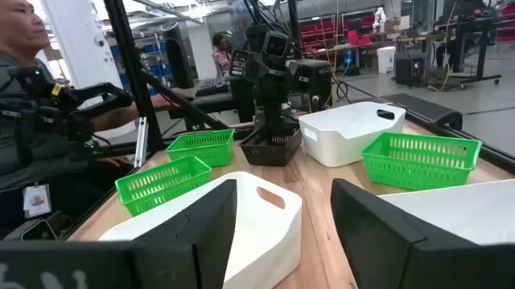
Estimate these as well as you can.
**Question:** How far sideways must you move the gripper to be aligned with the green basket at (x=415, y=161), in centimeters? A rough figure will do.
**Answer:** 22 cm to the right

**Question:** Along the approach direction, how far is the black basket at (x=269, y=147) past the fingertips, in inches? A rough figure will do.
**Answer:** Around 17 in

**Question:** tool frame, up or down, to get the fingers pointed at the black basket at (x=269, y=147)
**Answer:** Down

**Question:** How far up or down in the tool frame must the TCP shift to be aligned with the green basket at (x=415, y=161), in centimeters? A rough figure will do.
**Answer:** 10 cm down

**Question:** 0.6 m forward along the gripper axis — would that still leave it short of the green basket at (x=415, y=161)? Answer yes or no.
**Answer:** No

